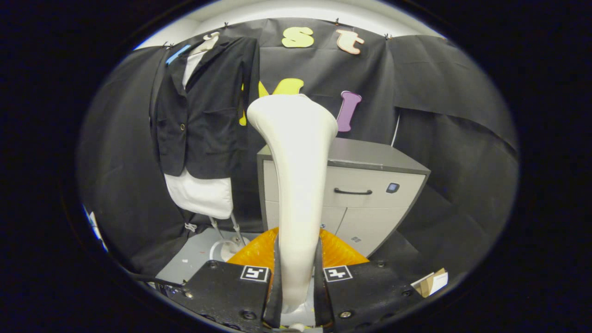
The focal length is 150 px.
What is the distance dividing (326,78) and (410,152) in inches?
27.84

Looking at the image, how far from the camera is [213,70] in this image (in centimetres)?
32.1

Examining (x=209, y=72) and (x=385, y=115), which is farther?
(x=385, y=115)

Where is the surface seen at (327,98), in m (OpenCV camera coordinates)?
(0.163, -0.476, 0.785)

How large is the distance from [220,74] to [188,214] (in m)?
1.587

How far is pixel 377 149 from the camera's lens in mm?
522

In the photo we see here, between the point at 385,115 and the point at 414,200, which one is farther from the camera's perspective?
the point at 385,115

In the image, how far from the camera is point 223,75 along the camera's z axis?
336 mm

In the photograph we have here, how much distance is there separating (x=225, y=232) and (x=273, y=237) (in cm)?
139.5

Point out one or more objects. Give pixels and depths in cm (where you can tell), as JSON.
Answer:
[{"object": "grey cabinet", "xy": [370, 185], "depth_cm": 38.1}, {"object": "black jacket", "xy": [203, 111], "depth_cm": 36.7}, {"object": "white garment steamer", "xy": [296, 175]}, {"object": "white shirt", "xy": [201, 194], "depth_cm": 44.4}]

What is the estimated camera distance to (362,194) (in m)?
0.382

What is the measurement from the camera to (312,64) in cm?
66.0

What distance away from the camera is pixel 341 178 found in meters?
0.384

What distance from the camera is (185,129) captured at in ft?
1.233

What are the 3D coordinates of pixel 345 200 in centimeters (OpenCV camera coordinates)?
(13.4, 10.8, 41.7)

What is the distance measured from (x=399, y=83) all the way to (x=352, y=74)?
31.8 cm

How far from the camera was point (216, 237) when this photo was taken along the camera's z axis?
49.28 inches

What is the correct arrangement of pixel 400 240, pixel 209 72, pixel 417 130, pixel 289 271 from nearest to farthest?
pixel 289 271, pixel 209 72, pixel 417 130, pixel 400 240
